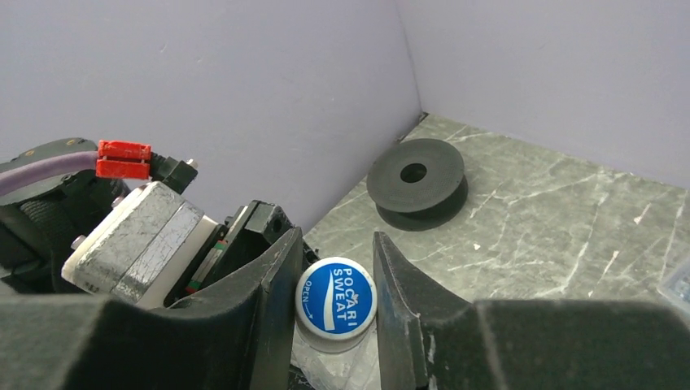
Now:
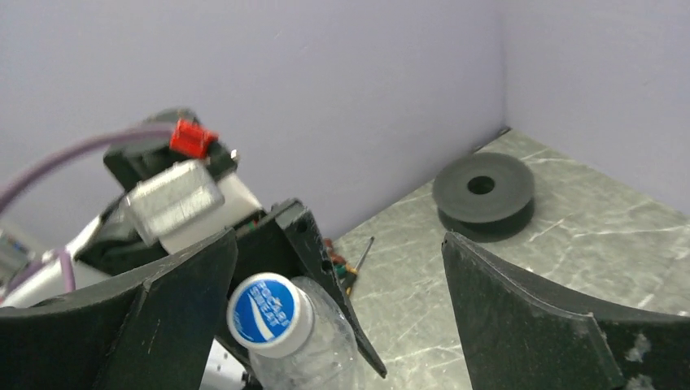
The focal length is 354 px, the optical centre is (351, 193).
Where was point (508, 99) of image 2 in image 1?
[420, 85]
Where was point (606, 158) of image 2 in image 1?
[520, 125]
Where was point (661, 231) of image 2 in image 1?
[580, 183]
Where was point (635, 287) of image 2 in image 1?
[572, 239]
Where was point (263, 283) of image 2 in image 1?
moved
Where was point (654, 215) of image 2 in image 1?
[571, 169]
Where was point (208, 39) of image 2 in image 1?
[77, 62]
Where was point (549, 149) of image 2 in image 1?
[467, 126]
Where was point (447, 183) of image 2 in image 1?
[380, 177]
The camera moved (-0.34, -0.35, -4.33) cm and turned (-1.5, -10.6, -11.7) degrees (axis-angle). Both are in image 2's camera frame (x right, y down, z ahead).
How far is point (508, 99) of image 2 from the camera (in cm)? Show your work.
Same point in image 1: (420, 85)
Lens distortion: small
With the camera's turn undone = (420, 85) rotated by (1.5, 10.6, 11.7) degrees = (515, 92)
Parallax in x = 515 - 508 = 7 px, too small to triangulate
Depth by eye ≈ 87.5 cm
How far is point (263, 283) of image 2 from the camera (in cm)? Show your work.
Same point in image 1: it moved, so can't triangulate
Depth by eye ≈ 14.3 cm
